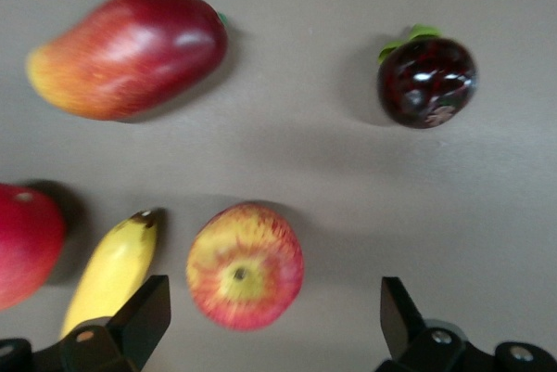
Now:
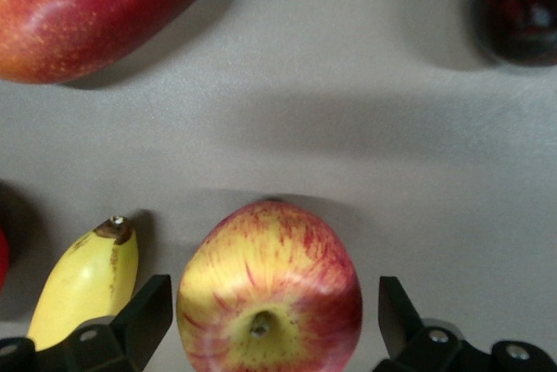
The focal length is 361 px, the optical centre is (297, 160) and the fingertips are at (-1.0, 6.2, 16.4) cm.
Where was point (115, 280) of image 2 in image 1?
[142, 252]
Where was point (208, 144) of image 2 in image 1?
[209, 164]
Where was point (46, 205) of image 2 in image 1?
[90, 201]
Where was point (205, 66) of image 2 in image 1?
[210, 112]
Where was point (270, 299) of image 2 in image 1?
[248, 258]
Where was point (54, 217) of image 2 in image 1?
[95, 210]
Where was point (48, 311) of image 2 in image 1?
[94, 272]
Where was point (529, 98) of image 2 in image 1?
[420, 145]
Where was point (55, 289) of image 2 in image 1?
[100, 258]
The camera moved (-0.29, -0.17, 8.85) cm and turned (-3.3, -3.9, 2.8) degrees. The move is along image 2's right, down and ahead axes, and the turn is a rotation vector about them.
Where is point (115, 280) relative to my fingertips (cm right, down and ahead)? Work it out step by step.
Same point in image 1: (142, 252)
Lens distortion: small
Corrected for the turn = (142, 252) rotated by (3.3, 3.9, -2.8) degrees = (176, 235)
Shift in x = 176 - 115 = 61 px
Pixels from centre = 176 - 297 = -121 px
Depth = (focal length * move right - pixels from centre * move ahead) / shift = (361 * (-0.29) - (-121) * 8.85) / 61 = (-104.69 - (-1070.85)) / 61 = 966.16 / 61 = 15.8 cm
Right of the camera = (x - centre x) * depth / focal length = (115 - 297) * 15.8 / 361 = -8.0 cm
Down from the camera = (y - centre y) * depth / focal length = (280 - 160) * 15.8 / 361 = 5.3 cm
Offset = (right, down, depth) - fingertips = (-8.0, 5.3, 15.8) - (-1.0, 6.2, 16.4) = (-7.0, -0.9, -0.6) cm
If I closed now, would that point be between the fingertips? no
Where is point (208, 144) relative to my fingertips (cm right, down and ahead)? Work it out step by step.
Same point in image 1: (209, 164)
Lens distortion: small
Corrected for the turn = (209, 164) rotated by (3.3, 3.9, -2.8) degrees = (234, 147)
Shift in x = 234 - 208 = 26 px
Pixels from centre = 234 - 297 = -63 px
Depth = (focal length * move right - pixels from centre * move ahead) / shift = (361 * (-0.29) - (-63) * 8.85) / 26 = (-104.69 - (-557.55)) / 26 = 452.86 / 26 = 17.4 cm
Right of the camera = (x - centre x) * depth / focal length = (208 - 297) * 17.4 / 361 = -4.3 cm
Down from the camera = (y - centre y) * depth / focal length = (144 - 160) * 17.4 / 361 = -0.8 cm
Offset = (right, down, depth) - fingertips = (-4.3, -0.8, 17.4) - (-1.0, 6.2, 16.4) = (-3.3, -7.0, 1.0) cm
If I closed now, would that point be between the fingertips? no
